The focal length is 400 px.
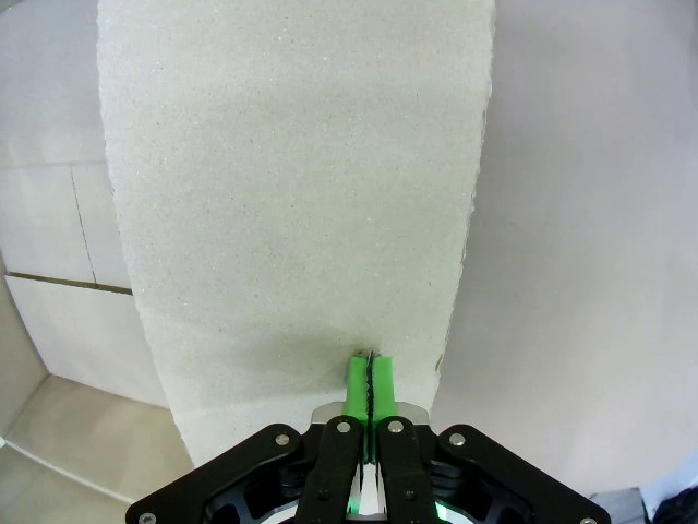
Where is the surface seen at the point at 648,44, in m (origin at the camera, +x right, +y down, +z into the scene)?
(0.160, -0.122, 0.142)

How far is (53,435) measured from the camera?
261mm

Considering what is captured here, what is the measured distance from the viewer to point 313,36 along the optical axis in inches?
3.29

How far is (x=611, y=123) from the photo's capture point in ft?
0.551

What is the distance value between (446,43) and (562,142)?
124mm

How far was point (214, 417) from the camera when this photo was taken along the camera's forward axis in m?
0.147

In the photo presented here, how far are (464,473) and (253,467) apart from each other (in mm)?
52

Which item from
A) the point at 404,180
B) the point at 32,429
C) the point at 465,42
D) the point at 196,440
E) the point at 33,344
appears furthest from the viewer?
the point at 33,344

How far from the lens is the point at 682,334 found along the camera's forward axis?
22.3cm

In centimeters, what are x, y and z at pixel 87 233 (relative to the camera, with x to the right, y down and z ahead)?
(-18.3, -2.7, 23.3)

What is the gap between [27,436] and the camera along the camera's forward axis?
251 mm

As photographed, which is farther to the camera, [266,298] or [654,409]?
[654,409]

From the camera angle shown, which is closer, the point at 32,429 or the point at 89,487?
the point at 89,487

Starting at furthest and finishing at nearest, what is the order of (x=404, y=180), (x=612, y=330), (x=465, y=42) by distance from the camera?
(x=612, y=330), (x=404, y=180), (x=465, y=42)

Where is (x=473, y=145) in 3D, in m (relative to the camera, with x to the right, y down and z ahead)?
(0.034, -0.035, 0.102)

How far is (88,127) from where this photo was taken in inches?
7.71

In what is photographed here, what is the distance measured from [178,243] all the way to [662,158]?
24.6 cm

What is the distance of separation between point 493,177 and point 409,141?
10.8cm

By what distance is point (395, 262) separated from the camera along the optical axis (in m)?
0.120

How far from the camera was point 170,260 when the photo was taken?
11.2 cm

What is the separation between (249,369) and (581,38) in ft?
0.706

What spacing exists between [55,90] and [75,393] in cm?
27.7

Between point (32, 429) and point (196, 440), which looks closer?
point (196, 440)
